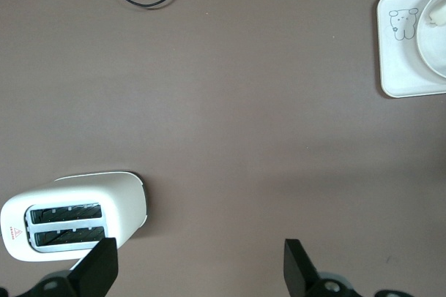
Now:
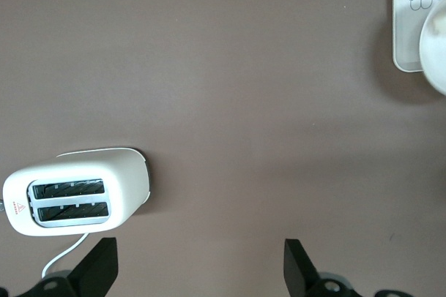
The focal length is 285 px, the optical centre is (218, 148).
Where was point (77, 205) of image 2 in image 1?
[74, 230]
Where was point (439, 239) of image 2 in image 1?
[435, 261]
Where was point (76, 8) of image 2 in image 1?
[78, 38]
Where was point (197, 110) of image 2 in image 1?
[194, 135]
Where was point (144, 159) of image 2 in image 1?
[142, 182]
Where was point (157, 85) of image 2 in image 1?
[154, 110]
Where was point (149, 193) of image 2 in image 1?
[146, 216]
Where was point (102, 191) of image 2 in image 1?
[100, 215]
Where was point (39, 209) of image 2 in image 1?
[35, 234]
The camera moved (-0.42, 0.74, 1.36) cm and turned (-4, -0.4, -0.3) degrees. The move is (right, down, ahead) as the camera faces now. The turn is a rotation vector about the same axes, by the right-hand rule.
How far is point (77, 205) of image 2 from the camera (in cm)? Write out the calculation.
Same point in image 1: (74, 230)
Lens distortion: small
With the camera's turn undone = (74, 230) rotated by (4, 0.4, 0.3) degrees = (79, 208)
Parallax in y = 208 - 205 = 3 px, too small to triangulate
Estimated depth ≈ 51.6 cm
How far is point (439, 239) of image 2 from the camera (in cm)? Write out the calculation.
Same point in image 1: (435, 261)
Lens distortion: small
With the camera's turn undone = (435, 261) rotated by (4, 0.4, 0.3) degrees = (432, 240)
Parallax in x = 432 - 439 = -7 px, too small to triangulate
Estimated depth ≈ 63.6 cm
